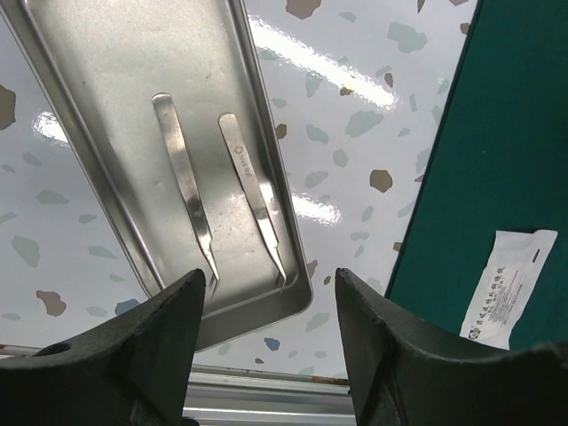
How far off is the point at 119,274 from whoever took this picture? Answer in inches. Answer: 8.0
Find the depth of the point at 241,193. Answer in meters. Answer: 0.204
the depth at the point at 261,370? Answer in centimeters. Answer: 26.4
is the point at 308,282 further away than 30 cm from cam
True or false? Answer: False
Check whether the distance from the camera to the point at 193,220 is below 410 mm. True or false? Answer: True
